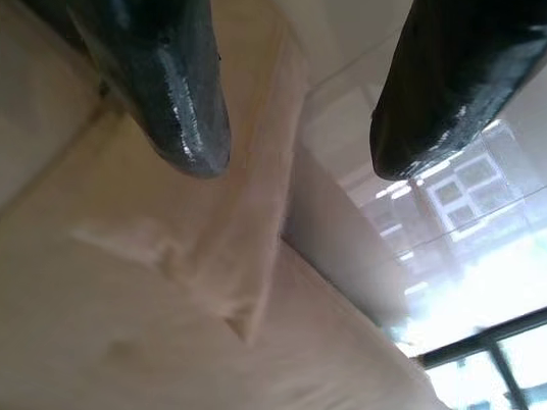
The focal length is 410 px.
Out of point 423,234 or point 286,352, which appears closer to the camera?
point 286,352

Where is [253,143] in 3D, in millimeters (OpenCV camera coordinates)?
(-24, -74, 488)

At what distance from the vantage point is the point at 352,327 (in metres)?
0.89

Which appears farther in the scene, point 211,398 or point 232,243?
point 211,398

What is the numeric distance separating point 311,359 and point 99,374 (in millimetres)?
444

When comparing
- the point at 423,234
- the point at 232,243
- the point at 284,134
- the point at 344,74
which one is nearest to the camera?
the point at 232,243

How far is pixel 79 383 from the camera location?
2.774 feet

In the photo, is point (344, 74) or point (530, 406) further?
point (530, 406)

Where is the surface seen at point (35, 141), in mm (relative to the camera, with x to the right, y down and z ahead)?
(-274, -73, 460)

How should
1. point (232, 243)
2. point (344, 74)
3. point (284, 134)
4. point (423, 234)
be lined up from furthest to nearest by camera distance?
1. point (423, 234)
2. point (344, 74)
3. point (284, 134)
4. point (232, 243)

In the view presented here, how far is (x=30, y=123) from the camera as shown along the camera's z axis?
0.45 metres

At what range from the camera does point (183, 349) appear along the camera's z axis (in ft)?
2.67

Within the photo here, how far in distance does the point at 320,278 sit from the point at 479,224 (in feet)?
1.60

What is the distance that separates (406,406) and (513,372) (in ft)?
1.76

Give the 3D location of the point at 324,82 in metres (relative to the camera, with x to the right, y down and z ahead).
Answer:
(0.098, -0.242, 0.806)

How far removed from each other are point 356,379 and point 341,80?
25.37 inches

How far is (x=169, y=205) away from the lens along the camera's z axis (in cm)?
39.3

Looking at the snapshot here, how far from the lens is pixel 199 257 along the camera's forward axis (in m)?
0.41

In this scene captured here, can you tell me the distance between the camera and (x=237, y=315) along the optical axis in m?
0.48

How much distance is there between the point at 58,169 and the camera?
19.16 inches

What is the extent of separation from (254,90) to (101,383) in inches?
27.71

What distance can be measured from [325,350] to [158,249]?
0.58 m

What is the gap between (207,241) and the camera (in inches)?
16.29
